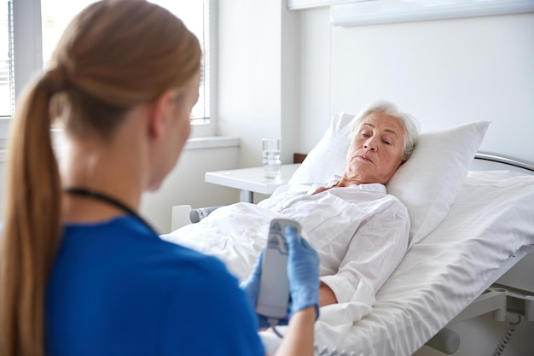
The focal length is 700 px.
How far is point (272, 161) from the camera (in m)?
3.30
